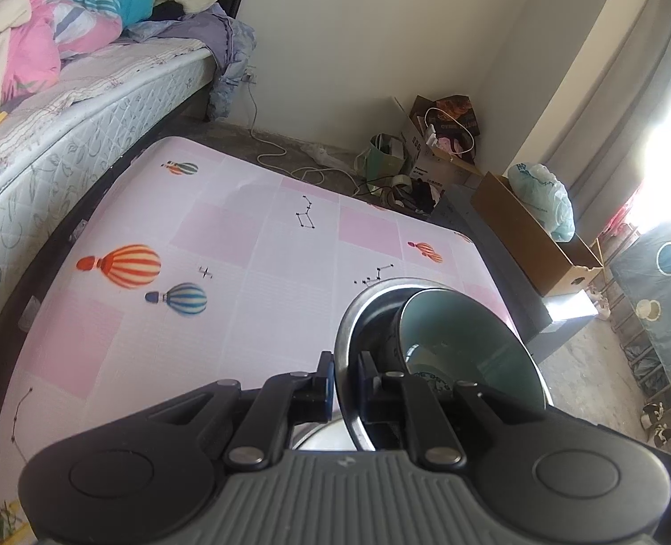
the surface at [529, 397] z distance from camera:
6.7 in
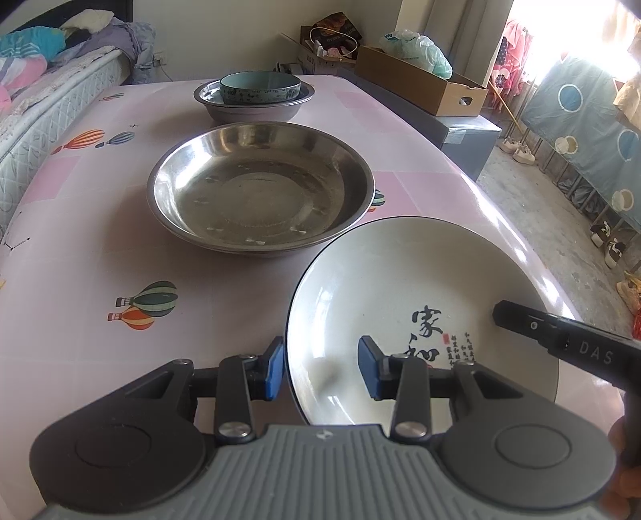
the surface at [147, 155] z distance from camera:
11.8 in
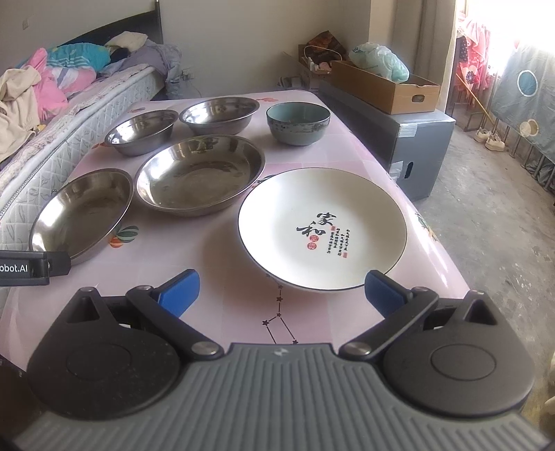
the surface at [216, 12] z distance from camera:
57.0 in
